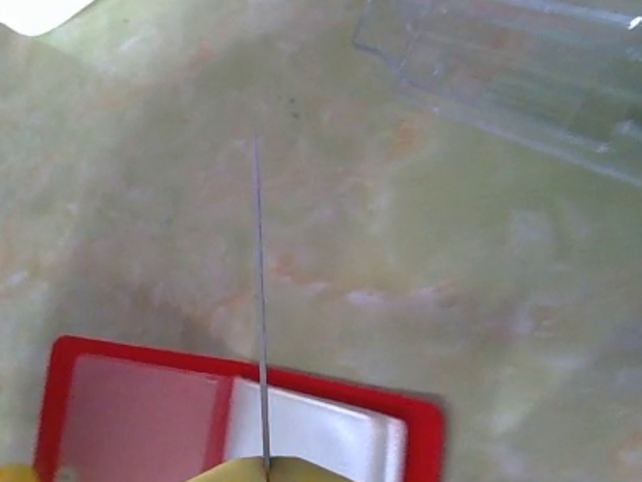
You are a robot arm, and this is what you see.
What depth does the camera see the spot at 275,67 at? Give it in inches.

10.5 inches, roughly.

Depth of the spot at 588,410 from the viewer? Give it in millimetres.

179 millimetres or so.

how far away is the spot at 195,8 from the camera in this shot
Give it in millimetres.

Approximately 305 millimetres.

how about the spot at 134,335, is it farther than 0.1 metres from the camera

yes

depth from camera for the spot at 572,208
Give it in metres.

I'd say 0.191 metres.

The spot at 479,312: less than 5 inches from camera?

no

